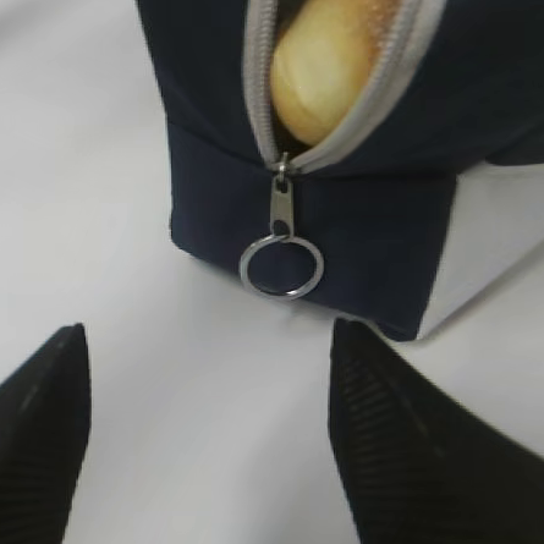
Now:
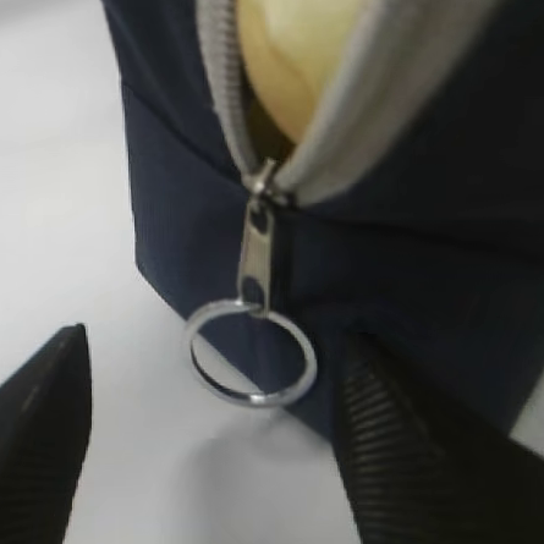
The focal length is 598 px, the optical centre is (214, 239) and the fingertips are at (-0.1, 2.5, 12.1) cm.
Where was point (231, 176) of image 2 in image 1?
[258, 165]
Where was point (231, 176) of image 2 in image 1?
[258, 165]
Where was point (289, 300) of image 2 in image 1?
[303, 228]
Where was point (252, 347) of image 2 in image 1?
[277, 263]
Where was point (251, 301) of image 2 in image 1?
[280, 234]
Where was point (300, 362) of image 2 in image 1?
[312, 265]
